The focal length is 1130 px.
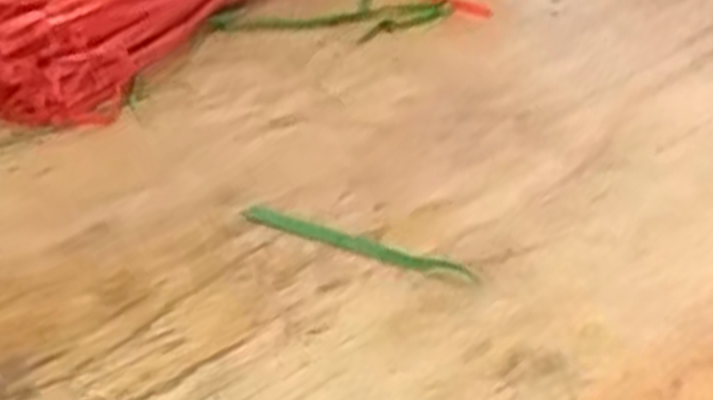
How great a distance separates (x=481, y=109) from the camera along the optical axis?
1.748 feet

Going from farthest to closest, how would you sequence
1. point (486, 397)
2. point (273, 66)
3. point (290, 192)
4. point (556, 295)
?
point (273, 66)
point (290, 192)
point (556, 295)
point (486, 397)

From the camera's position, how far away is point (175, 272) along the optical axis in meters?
0.447

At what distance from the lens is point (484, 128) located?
52.1 cm

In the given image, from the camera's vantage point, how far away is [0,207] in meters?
0.474

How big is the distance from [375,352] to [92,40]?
215 millimetres

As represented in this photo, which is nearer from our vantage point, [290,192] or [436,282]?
[436,282]

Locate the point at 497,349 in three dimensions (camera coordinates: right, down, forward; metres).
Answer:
(0.051, 0.055, 0.418)

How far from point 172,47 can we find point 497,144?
170mm

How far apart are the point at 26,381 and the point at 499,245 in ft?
0.635

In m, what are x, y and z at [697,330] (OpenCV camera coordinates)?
(0.126, 0.048, 0.428)

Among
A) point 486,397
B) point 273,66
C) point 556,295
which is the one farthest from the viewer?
point 273,66

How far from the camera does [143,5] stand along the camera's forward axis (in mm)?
543

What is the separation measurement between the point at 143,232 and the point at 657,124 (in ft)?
0.801

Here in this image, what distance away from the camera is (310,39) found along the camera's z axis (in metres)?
0.583

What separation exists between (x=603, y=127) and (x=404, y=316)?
158mm

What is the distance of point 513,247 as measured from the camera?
46.4 centimetres

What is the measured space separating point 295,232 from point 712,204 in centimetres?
17.8

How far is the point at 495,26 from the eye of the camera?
0.597 m

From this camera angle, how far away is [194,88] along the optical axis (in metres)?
0.543

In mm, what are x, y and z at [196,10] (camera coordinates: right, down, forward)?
(-82, -97, 567)

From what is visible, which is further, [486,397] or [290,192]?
[290,192]

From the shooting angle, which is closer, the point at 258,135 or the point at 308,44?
the point at 258,135
